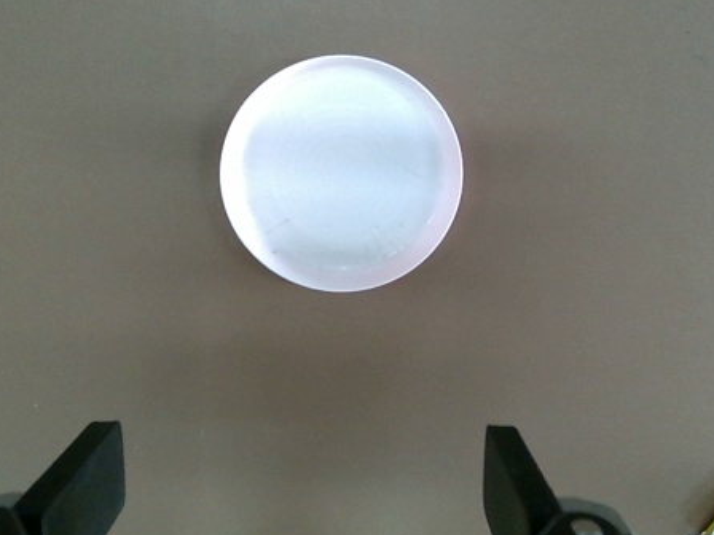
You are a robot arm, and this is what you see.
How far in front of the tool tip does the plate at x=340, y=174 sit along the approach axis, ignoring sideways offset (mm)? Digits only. 330
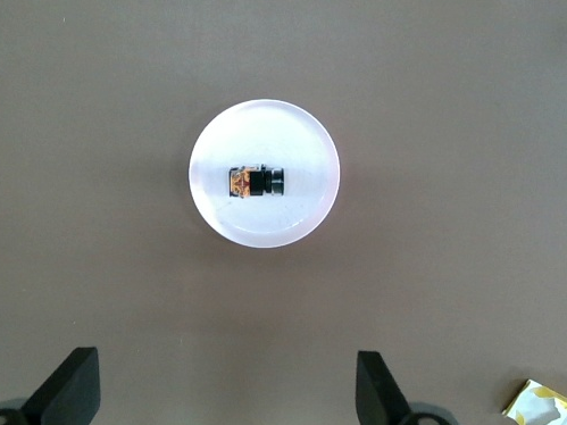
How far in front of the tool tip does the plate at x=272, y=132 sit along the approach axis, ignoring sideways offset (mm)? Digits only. 393
